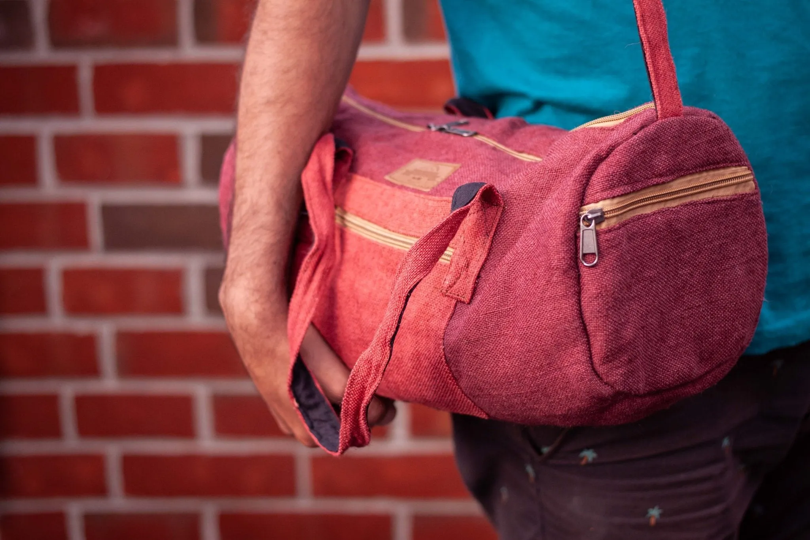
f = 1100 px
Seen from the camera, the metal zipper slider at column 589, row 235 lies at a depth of 66.2 cm.
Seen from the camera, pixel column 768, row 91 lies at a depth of 76.9 cm.
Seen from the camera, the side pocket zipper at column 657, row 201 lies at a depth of 68.0 cm.
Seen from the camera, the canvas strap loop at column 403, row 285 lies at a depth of 68.5 cm.
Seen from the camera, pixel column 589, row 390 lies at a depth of 67.5 cm.
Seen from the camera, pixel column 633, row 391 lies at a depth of 67.9 cm.
